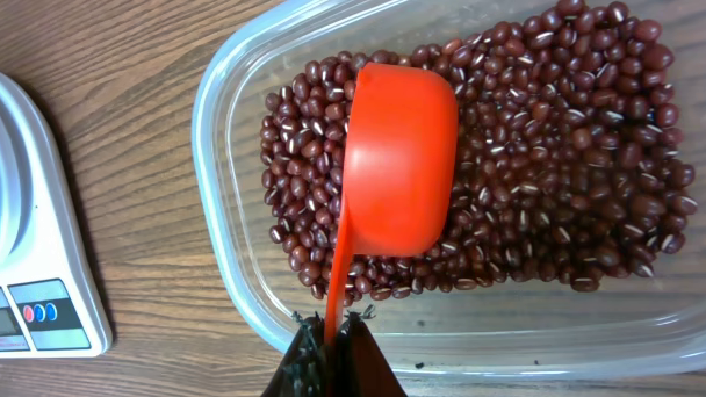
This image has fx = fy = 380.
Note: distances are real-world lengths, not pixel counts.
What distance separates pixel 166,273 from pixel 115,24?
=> About 0.159 metres
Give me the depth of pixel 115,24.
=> About 0.228 metres
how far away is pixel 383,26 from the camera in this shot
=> About 0.172 metres
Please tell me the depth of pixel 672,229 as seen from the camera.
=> About 0.111 metres
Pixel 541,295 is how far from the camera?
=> About 0.164 metres
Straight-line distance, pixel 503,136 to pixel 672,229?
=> About 0.055 metres
